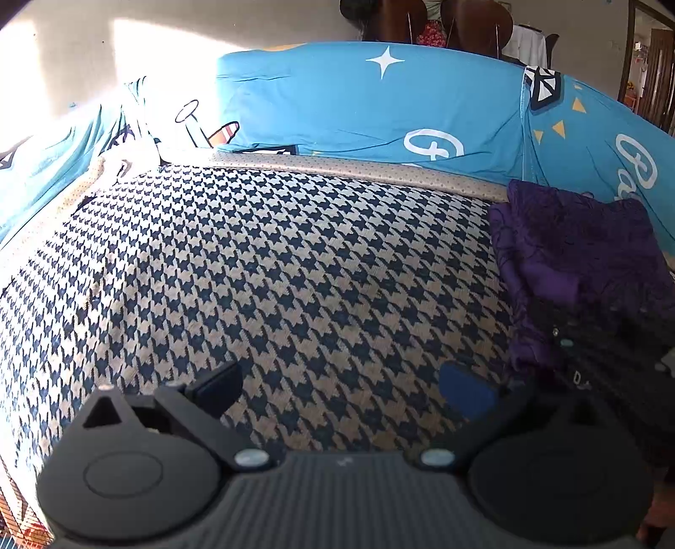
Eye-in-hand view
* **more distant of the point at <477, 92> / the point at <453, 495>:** the point at <477, 92>
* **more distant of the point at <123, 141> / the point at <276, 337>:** the point at <123, 141>
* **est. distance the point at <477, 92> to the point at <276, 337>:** 35.7 centimetres
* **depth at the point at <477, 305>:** 24.0 centimetres
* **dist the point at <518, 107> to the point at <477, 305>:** 25.9 centimetres
